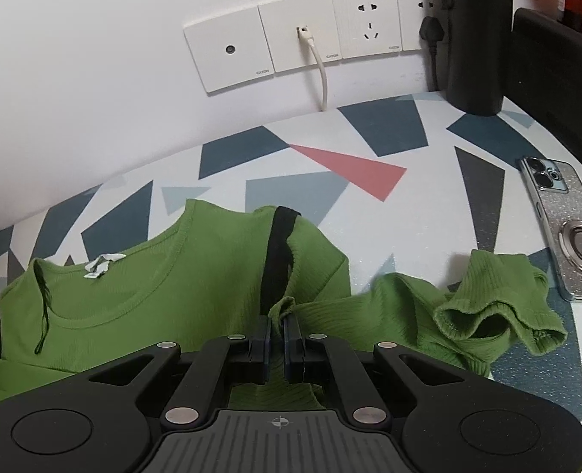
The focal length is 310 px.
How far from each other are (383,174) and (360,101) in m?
0.161

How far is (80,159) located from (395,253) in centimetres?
40.4

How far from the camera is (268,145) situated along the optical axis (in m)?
0.361

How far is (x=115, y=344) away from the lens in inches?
8.45

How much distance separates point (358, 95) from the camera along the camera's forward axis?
39.4 cm

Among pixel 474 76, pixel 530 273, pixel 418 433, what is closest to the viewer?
pixel 418 433

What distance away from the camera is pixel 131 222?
0.321 meters

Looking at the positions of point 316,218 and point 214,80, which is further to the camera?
point 214,80

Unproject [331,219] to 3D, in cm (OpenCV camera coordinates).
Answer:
(3.5, -1.5, 27.3)

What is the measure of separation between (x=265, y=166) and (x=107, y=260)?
0.620 ft

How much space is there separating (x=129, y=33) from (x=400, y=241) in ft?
1.143

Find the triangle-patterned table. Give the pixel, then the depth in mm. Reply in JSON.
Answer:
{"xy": [440, 187], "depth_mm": 274}

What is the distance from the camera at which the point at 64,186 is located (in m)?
0.384

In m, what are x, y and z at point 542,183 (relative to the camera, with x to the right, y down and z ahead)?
(0.245, -0.054, 0.240)

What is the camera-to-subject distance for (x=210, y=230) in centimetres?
26.2

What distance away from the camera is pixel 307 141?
0.352 m

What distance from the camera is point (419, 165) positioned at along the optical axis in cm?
29.7

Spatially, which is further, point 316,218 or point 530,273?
point 316,218
